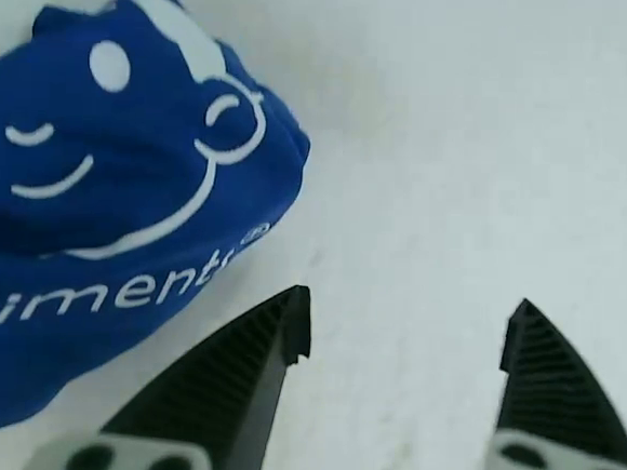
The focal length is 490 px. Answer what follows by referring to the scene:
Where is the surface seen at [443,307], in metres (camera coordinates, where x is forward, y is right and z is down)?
(0.213, 0.058, 0.032)

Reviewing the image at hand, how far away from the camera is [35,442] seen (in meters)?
0.217

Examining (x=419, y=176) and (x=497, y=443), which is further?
(x=419, y=176)

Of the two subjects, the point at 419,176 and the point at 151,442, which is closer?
the point at 151,442

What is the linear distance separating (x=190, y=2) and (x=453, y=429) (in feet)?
0.719

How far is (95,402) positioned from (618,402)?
229 mm

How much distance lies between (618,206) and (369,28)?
13.6cm

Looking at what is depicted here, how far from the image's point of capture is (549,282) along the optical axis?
0.697 feet

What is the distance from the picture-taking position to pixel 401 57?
214 millimetres

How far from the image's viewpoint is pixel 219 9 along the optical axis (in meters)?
0.215

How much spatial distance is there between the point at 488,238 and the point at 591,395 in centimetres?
13.0

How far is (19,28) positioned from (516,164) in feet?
0.738

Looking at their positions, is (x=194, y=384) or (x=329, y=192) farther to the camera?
(x=329, y=192)

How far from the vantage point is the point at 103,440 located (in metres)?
0.077

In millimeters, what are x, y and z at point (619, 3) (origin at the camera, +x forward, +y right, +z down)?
(211, 137, -103)

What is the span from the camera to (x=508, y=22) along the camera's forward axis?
0.696 ft

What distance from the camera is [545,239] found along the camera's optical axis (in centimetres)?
21.3

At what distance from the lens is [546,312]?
0.696 ft

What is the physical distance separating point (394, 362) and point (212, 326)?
0.081 meters

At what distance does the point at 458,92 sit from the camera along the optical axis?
21.3 centimetres

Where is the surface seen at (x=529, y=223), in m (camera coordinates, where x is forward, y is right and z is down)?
(0.213, 0.096, -0.005)
